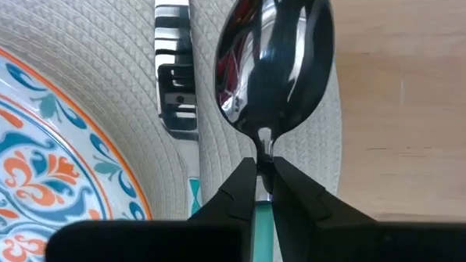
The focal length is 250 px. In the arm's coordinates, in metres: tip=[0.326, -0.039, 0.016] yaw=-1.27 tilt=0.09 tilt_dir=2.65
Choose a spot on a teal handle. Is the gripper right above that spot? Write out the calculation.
Teal handle: pixel (261, 217)
Going straight down, the gripper lands at: (260, 147)
Error right in the picture ≈ 0.000 m
Error up in the picture ≈ -0.007 m
Picture right, in the arm's axes = (cos(yaw), sin(yaw)) = (cos(-1.27), sin(-1.27)) = (0.296, -0.955)
Picture up, in the arm's axes = (-sin(yaw), cos(yaw)) = (0.955, 0.296)
Move = error right × picture right + error up × picture up = 0.000 × (0.296, -0.955) + (-0.007) × (0.955, 0.296) = (-0.007, -0.002) m
New position = tip + move = (0.326, -0.039) + (-0.007, -0.002) = (0.319, -0.041) m
Length of the move = √((-0.007)² + (-0.002)²) = 0.007 m
Lined up (within 0.02 m)? 0.007 < 0.02, so yes
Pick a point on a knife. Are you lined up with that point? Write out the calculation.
Knife: pixel (176, 91)
Going straight down, the gripper lands at: (260, 147)
Error right in the picture ≈ -0.039 m
Error up in the picture ≈ 0.030 m
Picture right, in the arm's axes = (cos(yaw), sin(yaw)) = (cos(-1.27), sin(-1.27)) = (0.296, -0.955)
Picture up, in the arm's axes = (-sin(yaw), cos(yaw)) = (0.955, 0.296)
Move = error right × picture right + error up × picture up = -0.039 × (0.296, -0.955) + 0.030 × (0.955, 0.296) = (0.017, 0.046) m
New position = tip + move = (0.326, -0.039) + (0.017, 0.046) = (0.343, 0.007) m
Length of the move = √(0.017² + 0.046²) = 0.049 m
Lined up (within 0.02 m)? 0.049 ≥ 0.02, so no
